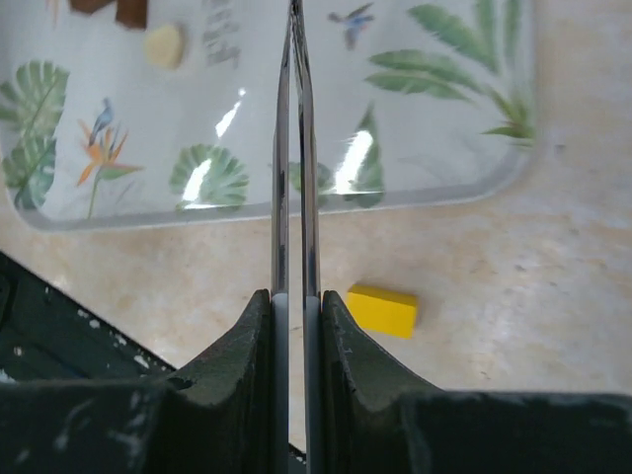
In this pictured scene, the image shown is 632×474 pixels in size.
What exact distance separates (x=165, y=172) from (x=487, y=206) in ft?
0.836

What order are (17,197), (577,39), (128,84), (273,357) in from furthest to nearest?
(17,197), (128,84), (577,39), (273,357)

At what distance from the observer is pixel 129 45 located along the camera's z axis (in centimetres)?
35.0

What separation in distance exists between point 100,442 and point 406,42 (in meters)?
0.310

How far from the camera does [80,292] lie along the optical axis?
0.409 m

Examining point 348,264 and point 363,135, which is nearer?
point 363,135

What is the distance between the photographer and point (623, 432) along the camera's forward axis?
1.26 inches

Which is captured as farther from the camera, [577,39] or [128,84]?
[128,84]

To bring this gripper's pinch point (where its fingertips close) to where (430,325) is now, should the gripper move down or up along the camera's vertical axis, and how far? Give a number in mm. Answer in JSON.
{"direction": "down", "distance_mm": 44}

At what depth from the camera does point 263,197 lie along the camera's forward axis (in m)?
0.336

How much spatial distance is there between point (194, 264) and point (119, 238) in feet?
0.260

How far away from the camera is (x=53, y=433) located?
0.102 feet

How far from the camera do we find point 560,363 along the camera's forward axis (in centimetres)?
29.5

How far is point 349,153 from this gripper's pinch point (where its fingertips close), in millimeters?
186

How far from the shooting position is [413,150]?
30.0cm

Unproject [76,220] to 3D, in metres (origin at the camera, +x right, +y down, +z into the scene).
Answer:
(-0.223, -0.015, 0.393)

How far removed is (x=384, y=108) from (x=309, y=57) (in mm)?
67

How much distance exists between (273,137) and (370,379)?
0.273m

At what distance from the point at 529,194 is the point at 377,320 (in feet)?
0.441

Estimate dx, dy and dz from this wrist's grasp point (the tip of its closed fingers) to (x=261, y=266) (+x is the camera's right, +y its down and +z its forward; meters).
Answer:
(-0.040, 0.002, 0.203)

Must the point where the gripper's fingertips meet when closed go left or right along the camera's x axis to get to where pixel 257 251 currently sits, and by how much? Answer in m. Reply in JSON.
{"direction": "left", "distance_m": 0.043}

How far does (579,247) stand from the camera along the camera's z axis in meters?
0.283

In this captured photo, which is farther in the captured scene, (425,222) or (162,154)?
(162,154)

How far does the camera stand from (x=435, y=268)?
0.311m

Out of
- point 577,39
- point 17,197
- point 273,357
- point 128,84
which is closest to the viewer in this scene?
point 273,357

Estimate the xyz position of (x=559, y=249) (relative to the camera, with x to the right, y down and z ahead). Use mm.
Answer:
(164, 8, 286)

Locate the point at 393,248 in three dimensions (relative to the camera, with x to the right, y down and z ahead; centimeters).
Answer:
(5.8, 0.8, 31.8)
